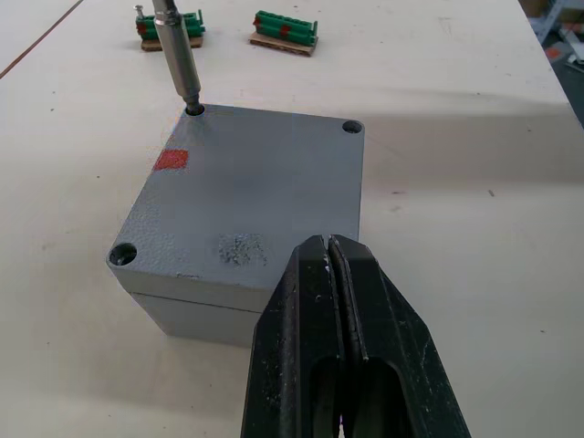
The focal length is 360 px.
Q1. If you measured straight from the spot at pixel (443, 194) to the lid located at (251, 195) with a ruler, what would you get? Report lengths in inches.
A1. 4.8 inches.

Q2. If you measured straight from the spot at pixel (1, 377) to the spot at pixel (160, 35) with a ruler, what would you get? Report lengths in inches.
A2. 5.4 inches.

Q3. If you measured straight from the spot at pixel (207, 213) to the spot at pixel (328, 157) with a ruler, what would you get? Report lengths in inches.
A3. 1.9 inches.

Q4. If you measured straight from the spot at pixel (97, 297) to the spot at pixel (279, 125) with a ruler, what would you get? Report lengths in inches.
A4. 4.1 inches.

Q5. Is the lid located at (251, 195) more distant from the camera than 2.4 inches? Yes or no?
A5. Yes.

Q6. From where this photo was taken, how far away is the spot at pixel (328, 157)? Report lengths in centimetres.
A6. 12.7 centimetres.

